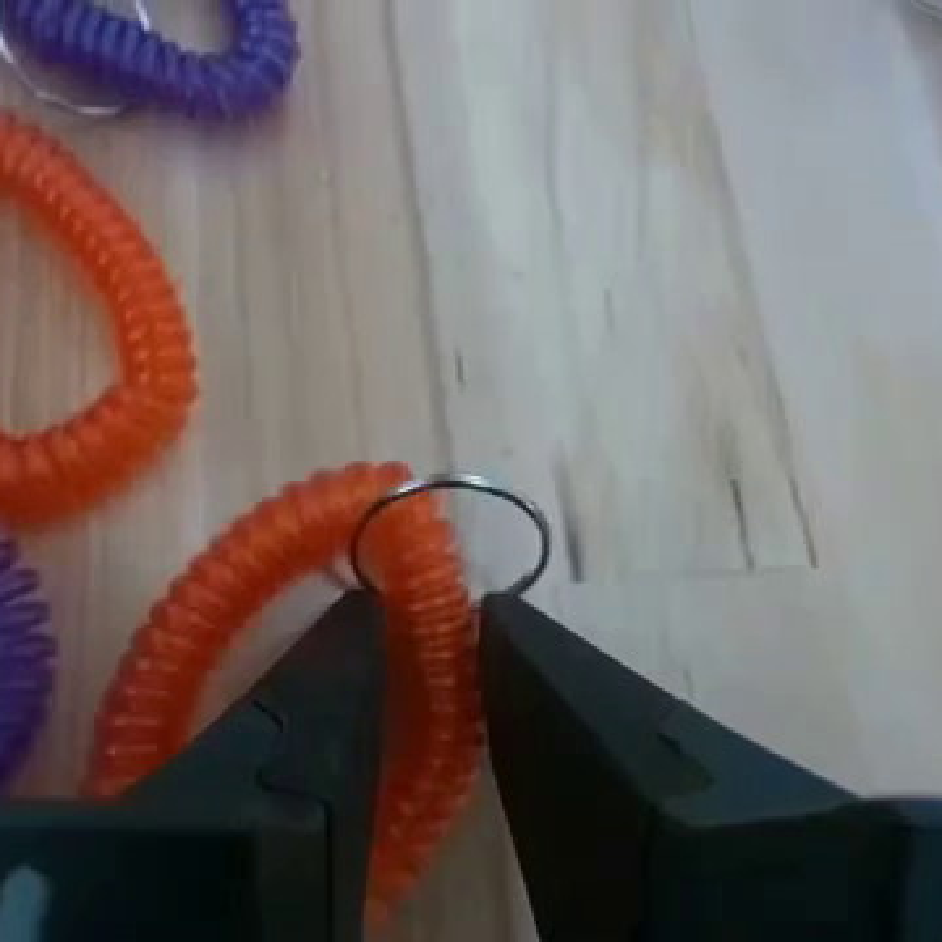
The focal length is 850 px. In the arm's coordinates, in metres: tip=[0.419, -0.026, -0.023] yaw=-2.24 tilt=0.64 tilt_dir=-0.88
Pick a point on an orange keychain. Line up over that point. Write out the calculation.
Orange keychain: at (430, 660)
Where the gripper would land: (428, 621)
Offset right in the image ≈ -0.002 m
Offset up in the image ≈ -0.005 m
Image right, in the arm's axes = (cos(yaw), sin(yaw)) = (cos(-2.24), sin(-2.24)) = (-0.620, -0.784)
Image up, in the arm's axes = (-sin(yaw), cos(yaw)) = (0.784, -0.620)
Move = offset right × image right + offset up × image up = -0.002 × (-0.620, -0.784) + (-0.005) × (0.784, -0.620) = (-0.003, 0.005) m
Target = tip + move = (0.419, -0.026) + (-0.003, 0.005) = (0.416, -0.021) m
Length of the move = √((-0.003)² + 0.005²) = 0.006 m
Lined up already (within 0.02 m)? 0.006 < 0.02, so yes
